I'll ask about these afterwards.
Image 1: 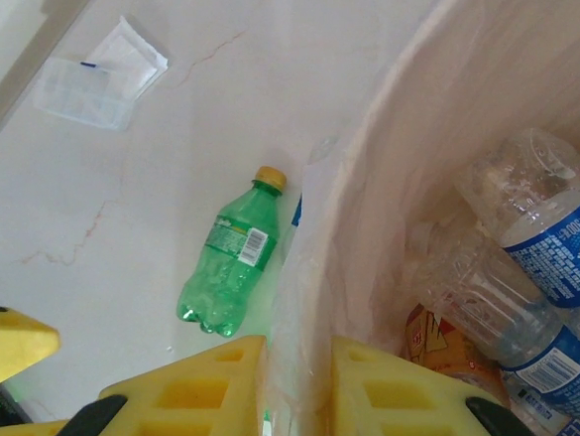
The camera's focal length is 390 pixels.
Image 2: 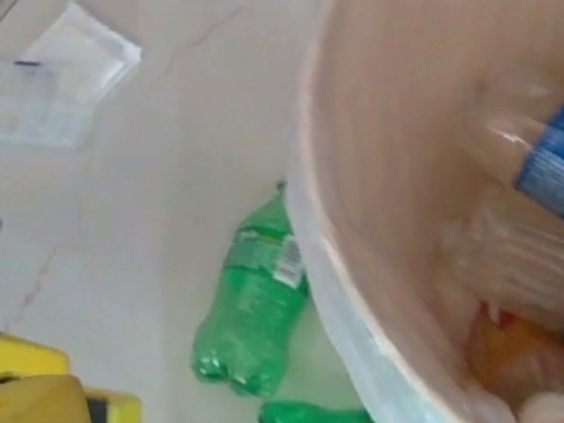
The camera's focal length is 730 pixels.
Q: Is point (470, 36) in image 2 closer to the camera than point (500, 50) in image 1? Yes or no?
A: no
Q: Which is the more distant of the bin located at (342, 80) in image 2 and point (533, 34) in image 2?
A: point (533, 34) in image 2
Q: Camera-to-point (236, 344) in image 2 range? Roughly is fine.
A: 462 mm
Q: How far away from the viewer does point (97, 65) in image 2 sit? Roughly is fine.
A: 632 mm
